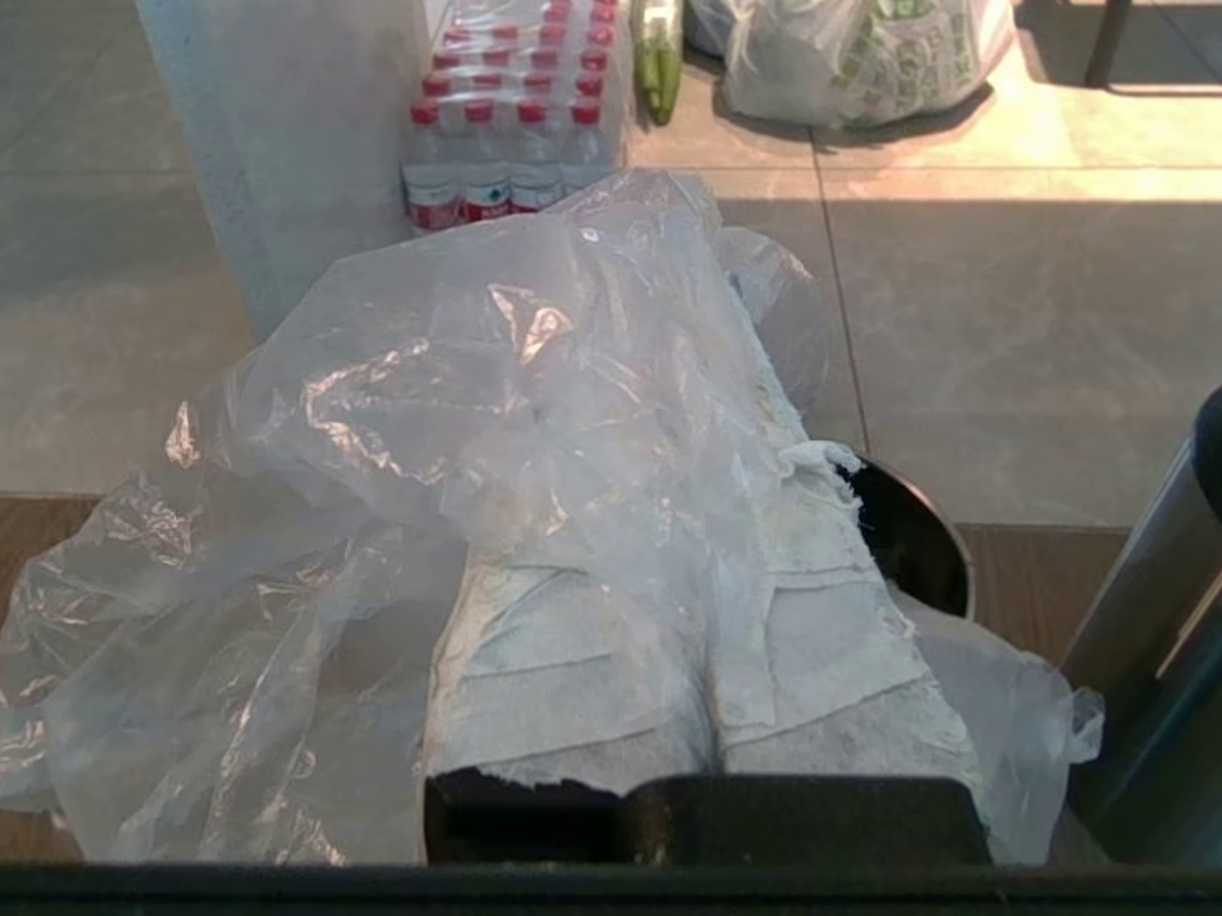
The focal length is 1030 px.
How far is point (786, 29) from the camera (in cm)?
140.9
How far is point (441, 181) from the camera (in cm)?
119.6
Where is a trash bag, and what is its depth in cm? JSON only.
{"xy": [870, 41], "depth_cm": 136.3}
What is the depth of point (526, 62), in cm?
125.1
